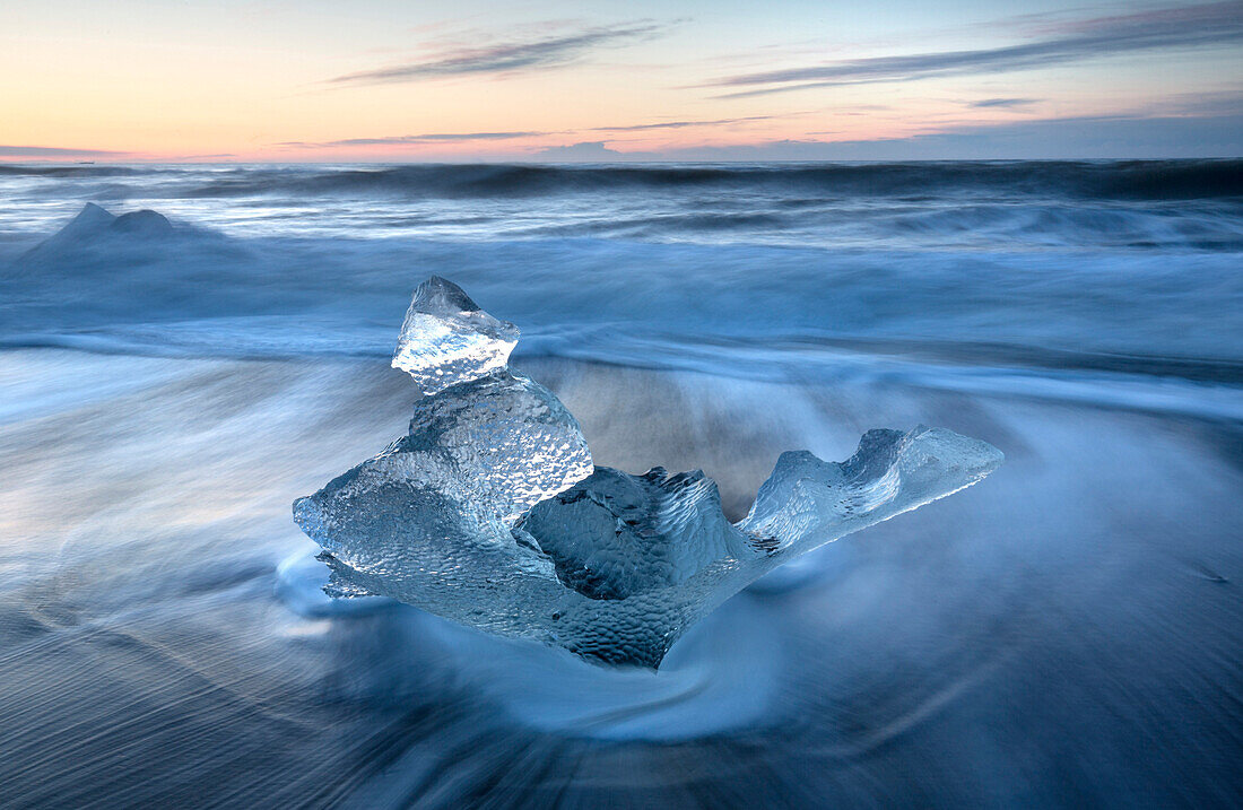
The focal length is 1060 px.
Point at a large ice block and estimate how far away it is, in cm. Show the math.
Pixel: (572, 517)
Opposite edges: (298, 502), (994, 468)
Size in pixels = sqrt((994 - 298)**2 + (502 - 468)**2) = 697 px
True size ~ 91.1 cm
Depth = focal length * true size / size in pixels = 1060 * 91.1 / 697 = 138.5 cm
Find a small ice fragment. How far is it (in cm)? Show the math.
Pixel: (450, 338)
Opposite edges: (401, 332), (513, 346)
Size in pixels = sqrt((513 - 401)**2 + (346 - 332)**2) = 113 px
True size ~ 14.8 cm
Depth = focal length * true size / size in pixels = 1060 * 14.8 / 113 = 138.8 cm
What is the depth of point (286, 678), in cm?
148.6
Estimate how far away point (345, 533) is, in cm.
137.4
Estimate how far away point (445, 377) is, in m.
1.408
